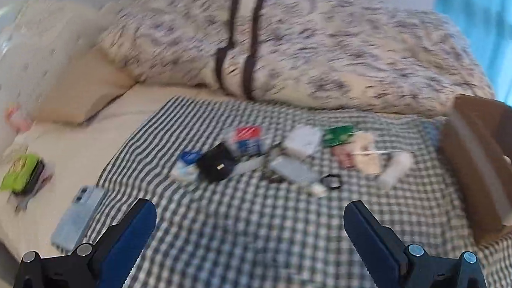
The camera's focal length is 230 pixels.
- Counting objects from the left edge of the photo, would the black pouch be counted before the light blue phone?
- No.
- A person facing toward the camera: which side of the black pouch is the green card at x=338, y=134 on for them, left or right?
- Left.
